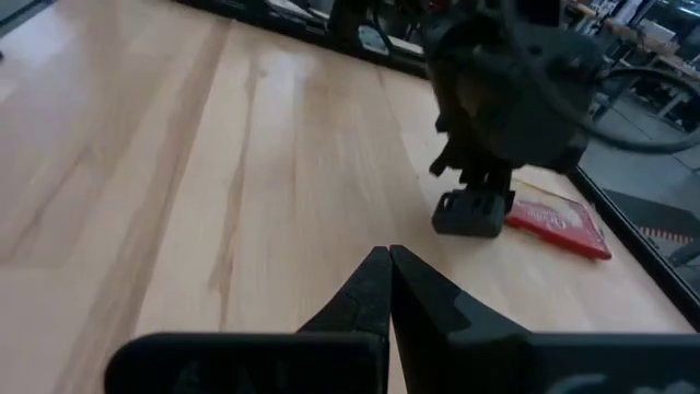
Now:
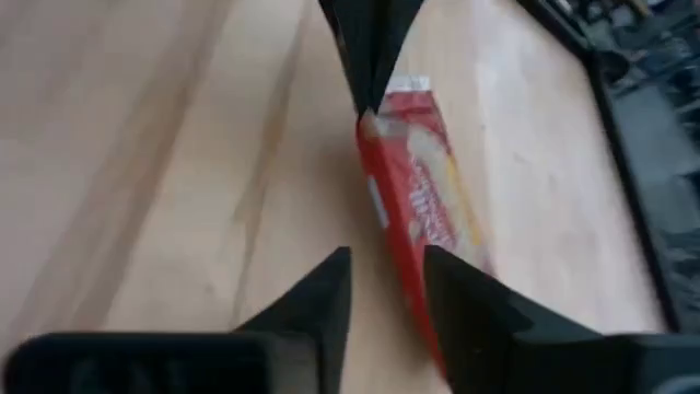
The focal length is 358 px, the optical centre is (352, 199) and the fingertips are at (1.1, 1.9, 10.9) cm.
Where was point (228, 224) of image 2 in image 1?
[204, 291]
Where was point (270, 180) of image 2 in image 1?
[235, 252]
